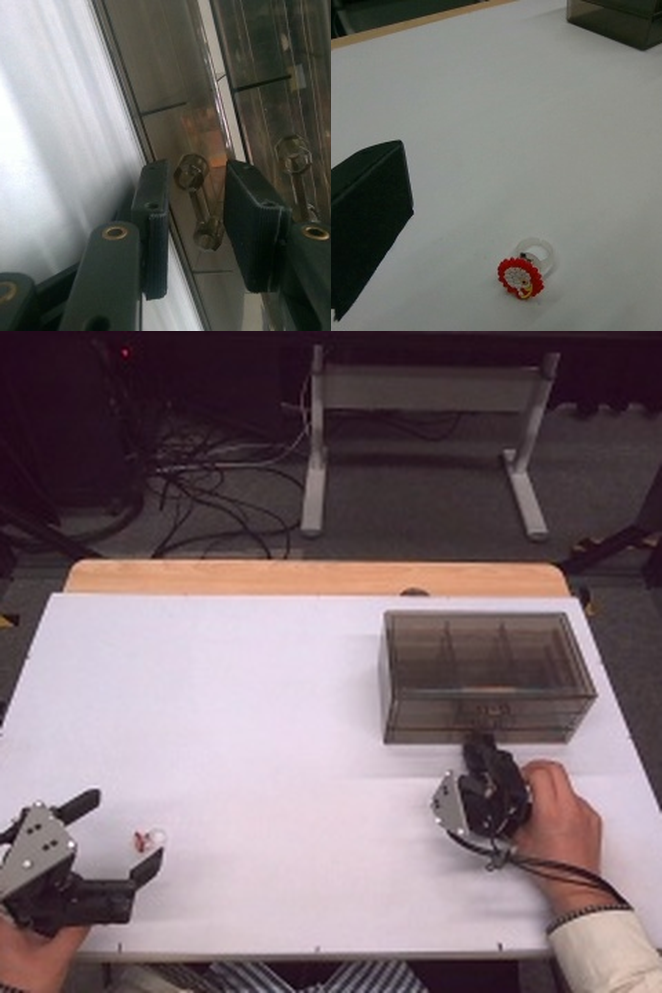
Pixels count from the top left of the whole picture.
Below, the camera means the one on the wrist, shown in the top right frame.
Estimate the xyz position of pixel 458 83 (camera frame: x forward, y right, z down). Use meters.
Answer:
(0.318, -0.038, -0.085)

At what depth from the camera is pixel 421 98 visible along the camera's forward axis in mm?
303

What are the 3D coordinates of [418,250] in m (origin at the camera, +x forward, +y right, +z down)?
(0.180, -0.044, 0.049)

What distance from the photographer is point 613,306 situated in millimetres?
142

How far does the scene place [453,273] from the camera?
0.544 feet

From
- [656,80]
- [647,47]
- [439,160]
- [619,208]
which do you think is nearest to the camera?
[619,208]

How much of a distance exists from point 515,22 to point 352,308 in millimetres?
404

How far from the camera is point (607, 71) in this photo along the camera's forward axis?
31.1cm

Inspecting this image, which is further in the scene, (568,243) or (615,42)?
(615,42)

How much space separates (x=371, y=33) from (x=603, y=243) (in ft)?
1.40

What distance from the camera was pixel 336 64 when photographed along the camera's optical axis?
1.233 ft

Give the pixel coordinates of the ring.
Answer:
(526,271)

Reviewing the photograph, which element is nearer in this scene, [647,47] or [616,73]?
[616,73]

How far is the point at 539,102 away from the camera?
0.28m

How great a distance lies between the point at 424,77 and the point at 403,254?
0.696 ft

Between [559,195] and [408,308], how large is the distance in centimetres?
10.8

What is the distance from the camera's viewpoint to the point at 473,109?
0.28m

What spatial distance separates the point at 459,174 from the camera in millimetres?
221
